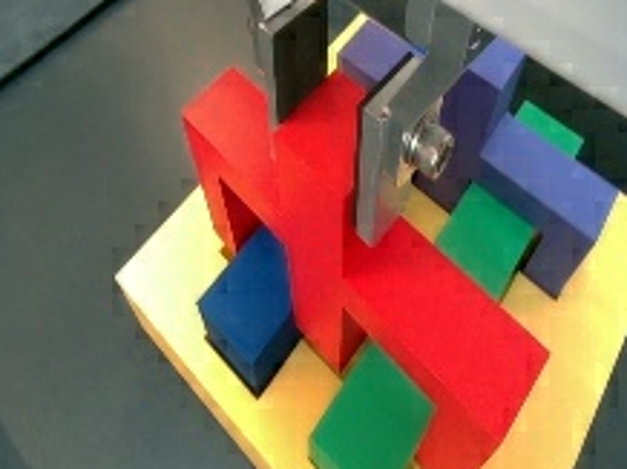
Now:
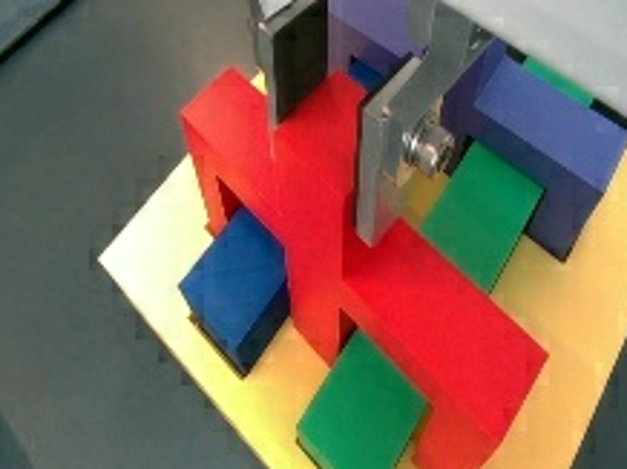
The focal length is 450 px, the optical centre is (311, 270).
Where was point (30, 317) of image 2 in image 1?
[36, 333]
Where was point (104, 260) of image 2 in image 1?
[121, 278]
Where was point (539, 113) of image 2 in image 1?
[535, 163]
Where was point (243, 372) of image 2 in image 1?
[257, 392]
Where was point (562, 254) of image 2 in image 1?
[555, 292]
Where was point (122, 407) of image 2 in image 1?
[128, 424]
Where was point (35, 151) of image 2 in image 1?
[44, 169]
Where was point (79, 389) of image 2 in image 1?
[85, 406]
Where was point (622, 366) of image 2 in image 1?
[605, 399]
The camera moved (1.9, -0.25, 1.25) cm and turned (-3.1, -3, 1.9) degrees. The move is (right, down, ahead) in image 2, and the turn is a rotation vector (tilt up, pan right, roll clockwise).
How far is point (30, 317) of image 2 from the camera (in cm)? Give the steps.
Match in image 1: (36, 333)
Lens distortion: small, but non-square pixels can throw off triangulation
Depth ≈ 29.3 cm
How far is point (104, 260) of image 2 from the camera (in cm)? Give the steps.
Match in image 1: (121, 278)
Lens distortion: small
With the camera's turn undone = (121, 278) rotated by (3.1, 3, -1.9) degrees = (148, 260)
Parallax in x = 148 − 104 = 44 px
Pixels from centre = 148 − 311 = -163 px
Depth = (focal length × move right − pixels from centre × move ahead) ÷ parallax = (450 × 1.9 − (-163) × 1.25) ÷ 44 = (855 − (-203.75)) ÷ 44 = 1058.75 ÷ 44 = 24.1 cm
